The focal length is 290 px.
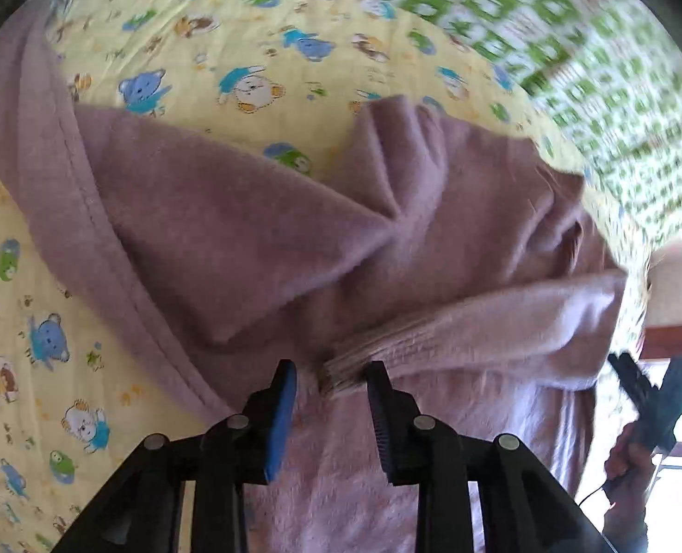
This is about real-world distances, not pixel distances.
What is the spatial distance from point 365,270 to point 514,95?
0.284m

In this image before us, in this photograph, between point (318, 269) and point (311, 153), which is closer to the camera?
point (318, 269)

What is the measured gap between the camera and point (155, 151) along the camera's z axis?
11.8 centimetres

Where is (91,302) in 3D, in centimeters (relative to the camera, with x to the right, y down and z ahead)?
(-13.6, 1.1, 11.1)

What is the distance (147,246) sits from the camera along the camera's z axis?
0.378ft

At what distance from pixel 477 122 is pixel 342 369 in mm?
234

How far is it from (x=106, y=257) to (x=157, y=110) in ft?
0.299

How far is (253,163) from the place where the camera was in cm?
12.5

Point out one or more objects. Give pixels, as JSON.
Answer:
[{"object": "fuzzy mauve knit garment", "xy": [292, 244]}, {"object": "yellow bear-print sheet", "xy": [38, 271]}]

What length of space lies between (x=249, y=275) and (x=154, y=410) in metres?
0.094

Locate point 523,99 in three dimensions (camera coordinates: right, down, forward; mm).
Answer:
(215, -212, 236)

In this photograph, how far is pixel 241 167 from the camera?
124 millimetres

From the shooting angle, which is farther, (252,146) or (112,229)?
(252,146)

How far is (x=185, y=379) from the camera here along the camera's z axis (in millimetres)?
120

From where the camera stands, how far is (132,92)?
114 millimetres

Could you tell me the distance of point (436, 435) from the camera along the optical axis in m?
0.067

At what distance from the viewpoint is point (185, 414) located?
0.125 metres
